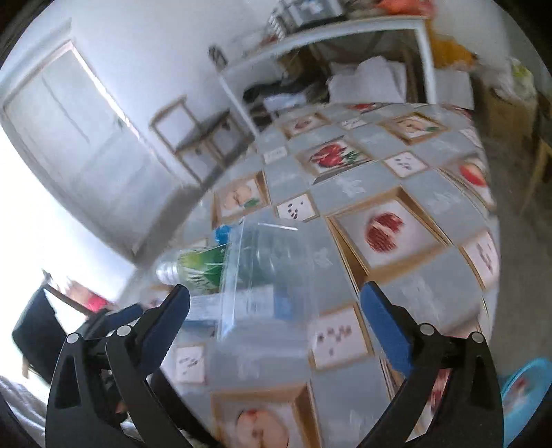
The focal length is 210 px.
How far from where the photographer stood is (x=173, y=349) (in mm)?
269

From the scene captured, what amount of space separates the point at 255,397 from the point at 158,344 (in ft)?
0.62

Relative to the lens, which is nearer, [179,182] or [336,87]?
[336,87]

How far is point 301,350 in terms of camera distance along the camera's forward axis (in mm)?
205

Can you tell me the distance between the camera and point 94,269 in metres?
1.19

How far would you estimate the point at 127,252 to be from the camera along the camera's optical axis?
1505 mm

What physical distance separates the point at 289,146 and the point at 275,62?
5.074 ft

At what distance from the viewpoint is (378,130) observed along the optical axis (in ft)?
1.27

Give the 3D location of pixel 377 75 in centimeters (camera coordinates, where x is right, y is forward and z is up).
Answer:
(64.0, 93.8, 93.2)

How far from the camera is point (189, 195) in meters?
1.74

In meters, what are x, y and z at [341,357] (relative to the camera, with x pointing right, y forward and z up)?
(0.070, 0.181, -0.135)

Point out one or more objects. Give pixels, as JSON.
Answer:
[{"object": "clear bottle", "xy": [269, 269]}, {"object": "blue trash basket", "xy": [528, 383]}]

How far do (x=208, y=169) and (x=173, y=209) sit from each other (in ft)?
1.65

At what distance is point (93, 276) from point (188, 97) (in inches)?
64.81

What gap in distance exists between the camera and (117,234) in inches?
58.99

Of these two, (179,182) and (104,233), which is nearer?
(104,233)

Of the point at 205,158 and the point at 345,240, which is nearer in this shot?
the point at 345,240

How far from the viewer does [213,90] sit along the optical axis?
5.117ft
